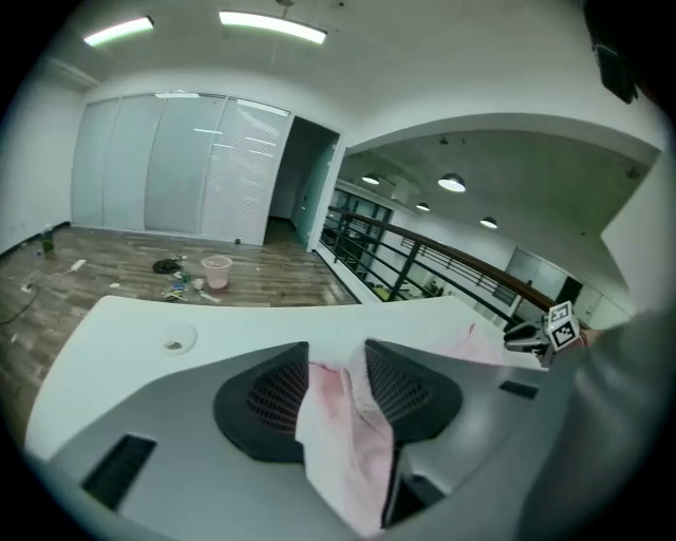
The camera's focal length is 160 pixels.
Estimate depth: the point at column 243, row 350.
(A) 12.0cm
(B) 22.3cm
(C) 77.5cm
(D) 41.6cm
(B)
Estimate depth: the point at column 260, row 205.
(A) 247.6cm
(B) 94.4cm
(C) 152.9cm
(A)
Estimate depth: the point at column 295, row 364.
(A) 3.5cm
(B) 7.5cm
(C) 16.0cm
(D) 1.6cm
(B)
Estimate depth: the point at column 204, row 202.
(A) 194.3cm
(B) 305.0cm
(A)
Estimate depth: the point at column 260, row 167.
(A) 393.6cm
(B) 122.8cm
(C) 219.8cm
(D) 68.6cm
(C)
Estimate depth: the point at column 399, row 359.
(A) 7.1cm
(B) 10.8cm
(A)
